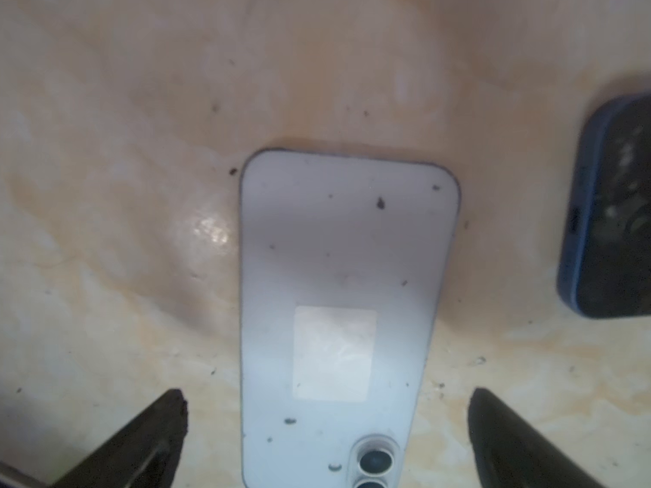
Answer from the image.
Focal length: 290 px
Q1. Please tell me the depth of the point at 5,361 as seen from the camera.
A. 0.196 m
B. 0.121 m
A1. B. 0.121 m

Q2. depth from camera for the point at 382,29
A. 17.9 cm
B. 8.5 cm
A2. B. 8.5 cm

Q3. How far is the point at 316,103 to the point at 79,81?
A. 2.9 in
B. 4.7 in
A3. A. 2.9 in

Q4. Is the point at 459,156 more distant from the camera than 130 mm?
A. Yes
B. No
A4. B. No

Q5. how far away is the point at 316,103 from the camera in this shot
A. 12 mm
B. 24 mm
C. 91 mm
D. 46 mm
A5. C. 91 mm

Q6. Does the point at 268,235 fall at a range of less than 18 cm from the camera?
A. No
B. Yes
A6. B. Yes

